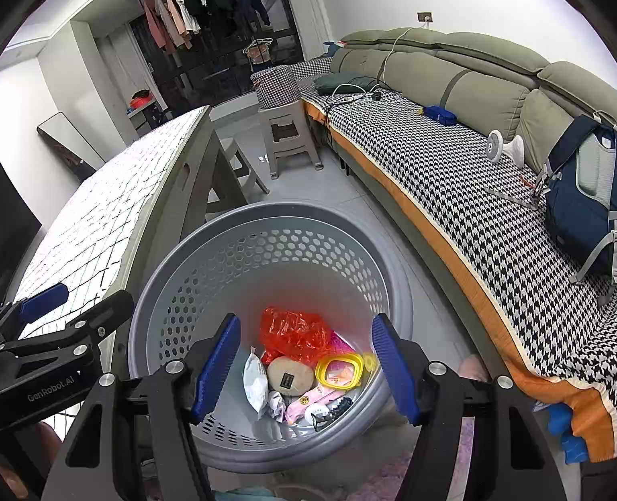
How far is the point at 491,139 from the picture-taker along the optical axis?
64.8 centimetres

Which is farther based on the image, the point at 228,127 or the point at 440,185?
the point at 228,127

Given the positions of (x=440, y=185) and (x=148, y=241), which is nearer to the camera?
(x=148, y=241)

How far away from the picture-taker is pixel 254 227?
0.293m

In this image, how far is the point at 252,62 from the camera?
8.487 feet

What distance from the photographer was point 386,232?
1139 millimetres

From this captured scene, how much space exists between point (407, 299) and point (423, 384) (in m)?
0.102

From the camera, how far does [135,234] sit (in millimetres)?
265

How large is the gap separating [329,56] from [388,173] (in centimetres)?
271.1

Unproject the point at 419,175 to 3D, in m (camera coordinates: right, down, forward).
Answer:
(0.331, -0.228, 0.663)

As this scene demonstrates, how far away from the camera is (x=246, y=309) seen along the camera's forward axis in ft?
1.170

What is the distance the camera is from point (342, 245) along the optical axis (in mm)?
258

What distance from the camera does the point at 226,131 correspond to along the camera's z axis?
2.796m

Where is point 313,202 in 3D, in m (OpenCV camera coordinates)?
(0.006, -0.050, 0.256)

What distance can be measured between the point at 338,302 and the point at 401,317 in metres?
0.176

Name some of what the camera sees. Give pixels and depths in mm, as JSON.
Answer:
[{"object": "white wrapper", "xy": [255, 383], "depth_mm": 330}, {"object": "beige pouch", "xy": [289, 375], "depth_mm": 346}, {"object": "pink packet", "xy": [317, 397], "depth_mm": 335}, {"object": "red plastic bag", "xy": [295, 335], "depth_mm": 341}]

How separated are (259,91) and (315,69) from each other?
152.3 centimetres

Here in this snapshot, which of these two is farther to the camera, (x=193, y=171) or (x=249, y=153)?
(x=249, y=153)
